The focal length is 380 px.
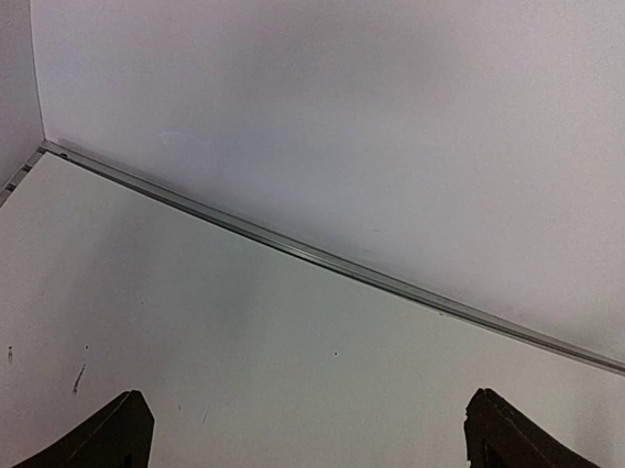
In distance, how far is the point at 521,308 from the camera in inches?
17.15

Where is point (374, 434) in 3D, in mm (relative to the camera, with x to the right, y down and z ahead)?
(56, 180, 301)

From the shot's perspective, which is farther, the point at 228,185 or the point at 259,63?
the point at 228,185

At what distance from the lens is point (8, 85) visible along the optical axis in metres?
0.246

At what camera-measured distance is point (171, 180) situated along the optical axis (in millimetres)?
367

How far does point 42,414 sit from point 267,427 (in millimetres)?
180

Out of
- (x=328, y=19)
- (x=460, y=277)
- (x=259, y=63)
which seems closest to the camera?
(x=328, y=19)

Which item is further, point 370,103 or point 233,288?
point 233,288

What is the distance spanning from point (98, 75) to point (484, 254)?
419mm

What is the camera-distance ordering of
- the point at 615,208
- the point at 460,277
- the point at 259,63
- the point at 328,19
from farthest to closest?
the point at 460,277 → the point at 615,208 → the point at 259,63 → the point at 328,19

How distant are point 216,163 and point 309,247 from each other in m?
0.135

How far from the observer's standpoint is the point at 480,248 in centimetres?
36.5

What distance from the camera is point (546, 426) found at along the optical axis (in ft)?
1.192

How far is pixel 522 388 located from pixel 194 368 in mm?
381

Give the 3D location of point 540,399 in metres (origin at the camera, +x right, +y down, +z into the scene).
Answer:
(0.295, 0.215, 0.391)

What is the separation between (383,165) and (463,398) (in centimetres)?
25.9

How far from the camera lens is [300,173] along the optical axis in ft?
1.083

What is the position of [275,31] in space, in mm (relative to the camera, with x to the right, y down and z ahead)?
(-25, -140, 232)

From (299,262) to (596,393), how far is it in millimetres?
517

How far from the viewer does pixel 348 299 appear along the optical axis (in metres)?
0.371

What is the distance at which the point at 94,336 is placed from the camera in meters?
0.259

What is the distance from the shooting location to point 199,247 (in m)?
0.340
